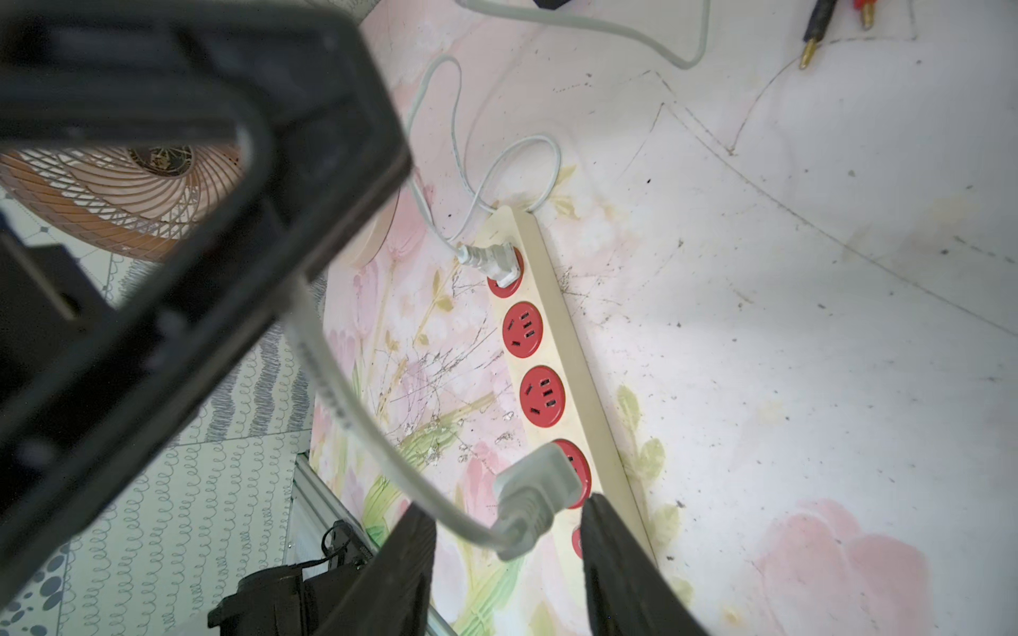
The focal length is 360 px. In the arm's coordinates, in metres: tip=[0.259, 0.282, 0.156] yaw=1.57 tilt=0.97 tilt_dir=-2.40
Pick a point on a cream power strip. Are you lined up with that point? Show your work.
Cream power strip: at (550, 351)
Spot straight below the gripper: (505, 513)
Offset right in the picture ≈ -0.072 m, ignoring height (the point only appears right of the landing spot because of the viewpoint)
Offset up in the picture ≈ 0.051 m
Picture right, in the arm's axes = (cos(yaw), sin(yaw)) = (cos(1.57), sin(1.57)) = (0.001, 1.000)
Picture up, in the arm's axes = (-sin(yaw), cos(yaw)) = (-1.000, 0.001)
Move = offset right * picture right + offset up * picture up = -0.072 * (0.001, 1.000) + 0.051 * (-1.000, 0.001) = (-0.051, -0.072) m
Target = tip + move = (0.259, 0.282) + (-0.051, -0.072) = (0.208, 0.210) m
Length of the move = sqrt((-0.051)^2 + (-0.072)^2) = 0.088 m
Lined up (within 0.02 m)? 0.088 >= 0.02, so no
